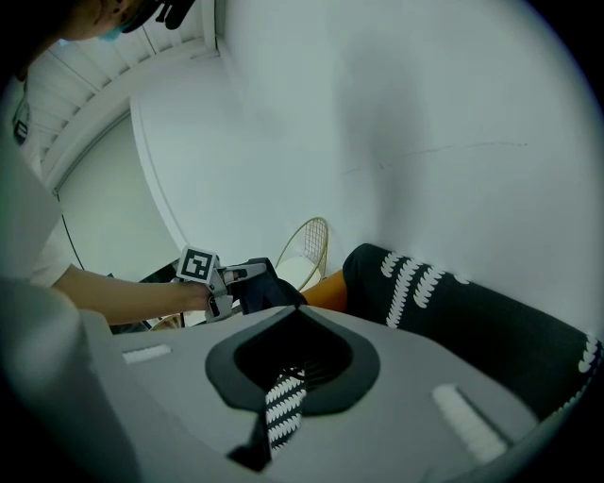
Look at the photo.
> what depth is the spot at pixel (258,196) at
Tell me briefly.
Maybe 1.21 m.
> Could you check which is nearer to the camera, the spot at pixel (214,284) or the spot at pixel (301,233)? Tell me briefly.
Closer: the spot at pixel (214,284)
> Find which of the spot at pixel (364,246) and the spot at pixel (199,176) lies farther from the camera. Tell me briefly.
Farther: the spot at pixel (199,176)
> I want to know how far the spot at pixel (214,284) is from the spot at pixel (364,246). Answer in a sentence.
The distance is about 0.52 m.
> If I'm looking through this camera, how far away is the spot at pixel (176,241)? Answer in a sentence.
The spot at pixel (176,241) sits about 1.06 m away.
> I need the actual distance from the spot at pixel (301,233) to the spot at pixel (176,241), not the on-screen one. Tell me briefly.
Close to 1.14 m.
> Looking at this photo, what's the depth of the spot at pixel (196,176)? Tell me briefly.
Close to 0.99 m.
